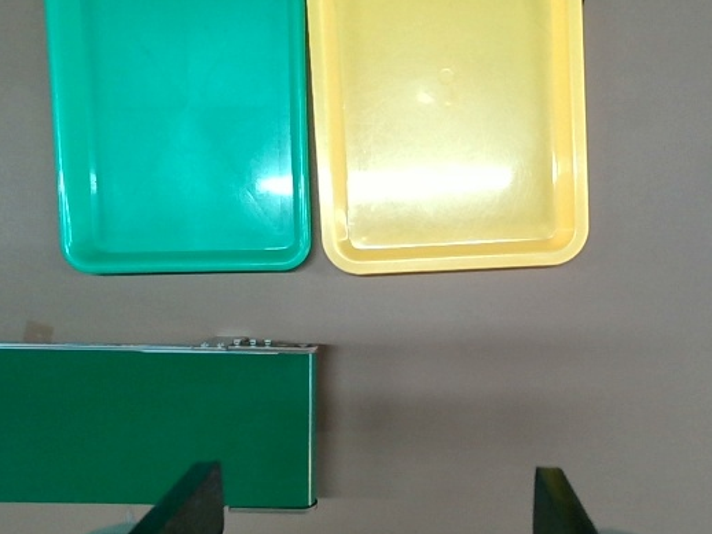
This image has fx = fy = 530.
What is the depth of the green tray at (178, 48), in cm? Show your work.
Real size ≈ 24.9 cm
Opposite edges: (54, 114), (305, 108)
Apparent size = √((305 - 54)² + (114 - 108)²) = 251 px
Distance from the camera = focal length × real size / apparent size = 530 × 24.9 / 251 = 52.6 cm
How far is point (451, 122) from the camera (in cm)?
54.6
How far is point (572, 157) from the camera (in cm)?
52.7
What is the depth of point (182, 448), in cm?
49.7
